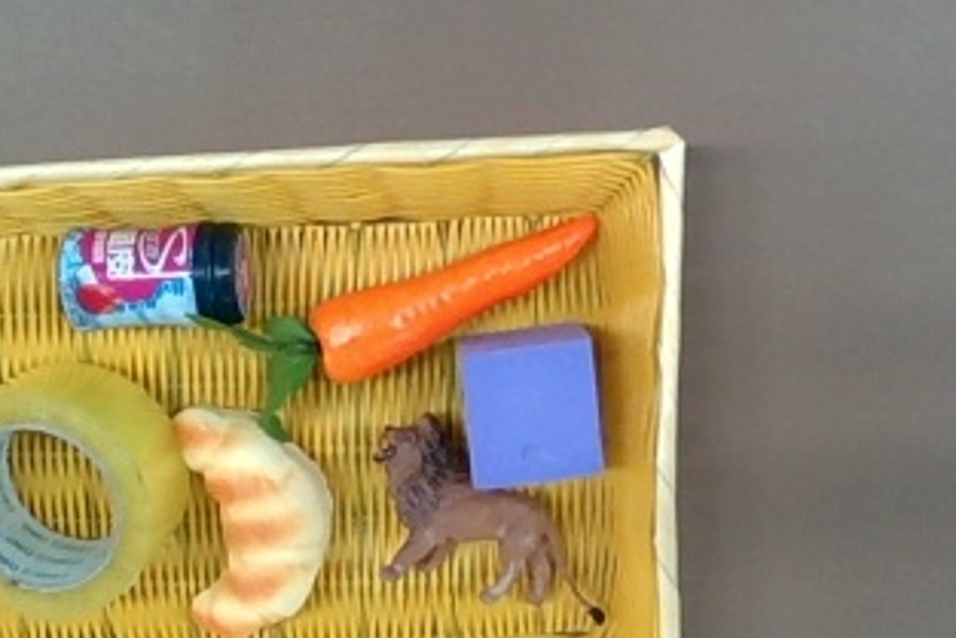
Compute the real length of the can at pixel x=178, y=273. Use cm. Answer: Approximately 8.4 centimetres
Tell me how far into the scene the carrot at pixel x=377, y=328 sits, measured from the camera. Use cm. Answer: Approximately 54.2 centimetres
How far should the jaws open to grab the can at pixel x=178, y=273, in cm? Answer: Approximately 4.4 centimetres
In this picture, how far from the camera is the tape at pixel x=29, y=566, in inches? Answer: Approximately 22.1 inches
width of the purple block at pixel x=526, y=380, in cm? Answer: Approximately 6.0 centimetres
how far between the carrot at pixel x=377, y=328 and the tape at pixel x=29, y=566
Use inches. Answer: Approximately 8.1 inches
